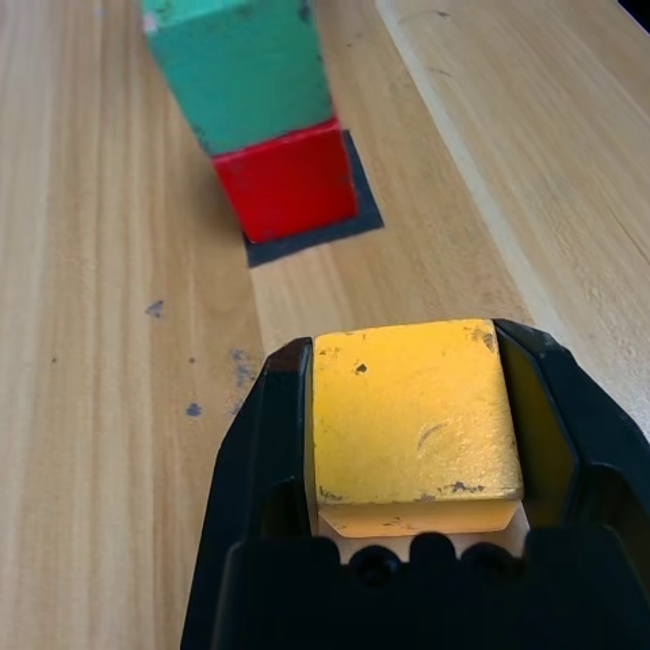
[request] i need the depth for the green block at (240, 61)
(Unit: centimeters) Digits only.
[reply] 13.7
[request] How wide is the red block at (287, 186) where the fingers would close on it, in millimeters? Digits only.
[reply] 40
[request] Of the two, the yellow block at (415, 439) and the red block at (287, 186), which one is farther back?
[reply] red block
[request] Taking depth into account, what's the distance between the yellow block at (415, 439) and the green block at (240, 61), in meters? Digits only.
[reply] 0.104
